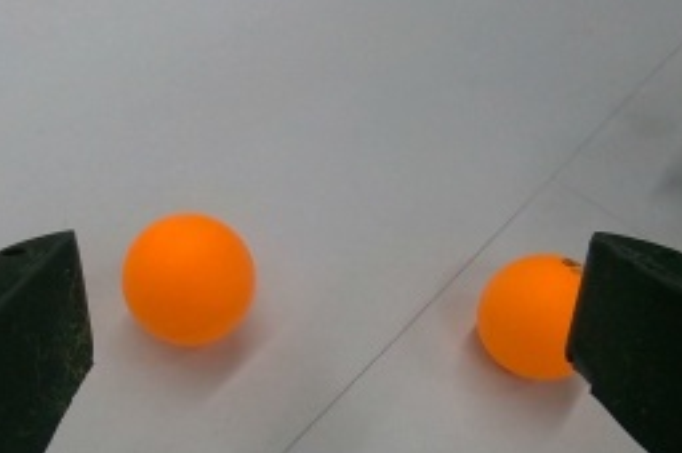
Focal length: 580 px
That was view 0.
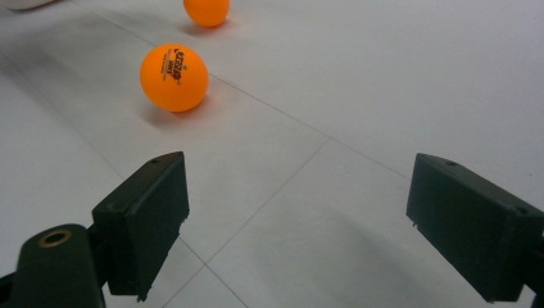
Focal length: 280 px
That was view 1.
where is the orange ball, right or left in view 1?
left
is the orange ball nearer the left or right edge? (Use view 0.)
left
